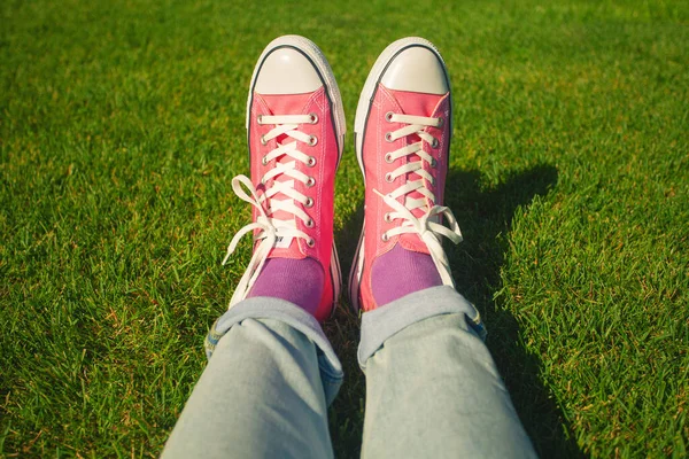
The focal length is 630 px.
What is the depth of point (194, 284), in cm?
63.4
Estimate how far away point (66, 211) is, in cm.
73.5
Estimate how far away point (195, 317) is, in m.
0.604
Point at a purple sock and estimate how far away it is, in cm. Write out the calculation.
Position in the image: (291, 281)
Opposite edges: (257, 278), (322, 286)
Apparent span = √((322 − 257)² + (286 − 278)²) = 65 px
Real span ≈ 5.9 cm
Distance = focal length × real span ÷ apparent span = 630 × 5.9 ÷ 65 = 57.2 cm
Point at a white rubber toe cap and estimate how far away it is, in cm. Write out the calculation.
Position in the image: (416, 72)
Opposite edges: (385, 70), (444, 75)
Apparent span = √((444 − 385)² + (75 − 70)²) = 59 px
Real span ≈ 6.8 cm
Distance = focal length × real span ÷ apparent span = 630 × 6.8 ÷ 59 = 72.6 cm
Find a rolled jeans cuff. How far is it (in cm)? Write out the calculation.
Position in the image: (291, 320)
Opposite edges: (229, 309), (341, 364)
Apparent span = √((341 − 229)² + (364 − 309)²) = 125 px
Real span ≈ 9.8 cm
Distance = focal length × real span ÷ apparent span = 630 × 9.8 ÷ 125 = 49.4 cm
